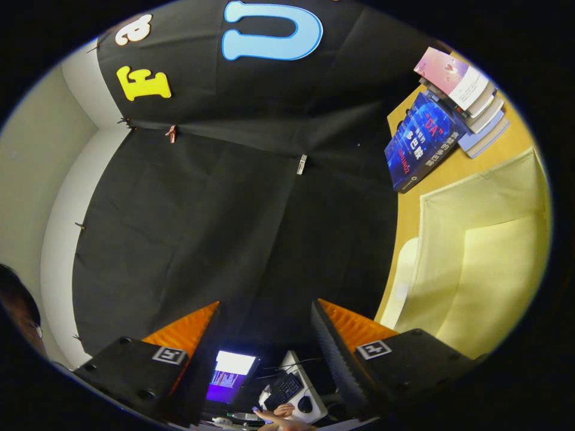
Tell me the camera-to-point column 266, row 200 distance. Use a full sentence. Relative to the camera, point column 266, row 200 sits at a depth of 84.6 cm.
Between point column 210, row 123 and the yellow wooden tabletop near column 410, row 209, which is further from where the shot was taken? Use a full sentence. Of the yellow wooden tabletop near column 410, row 209 and point column 210, row 123, the camera is farther from point column 210, row 123.
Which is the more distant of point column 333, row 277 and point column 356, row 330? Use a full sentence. In terms of distance to the camera, between point column 333, row 277 and point column 356, row 330 the larger belongs to point column 333, row 277.
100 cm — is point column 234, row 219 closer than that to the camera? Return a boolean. true
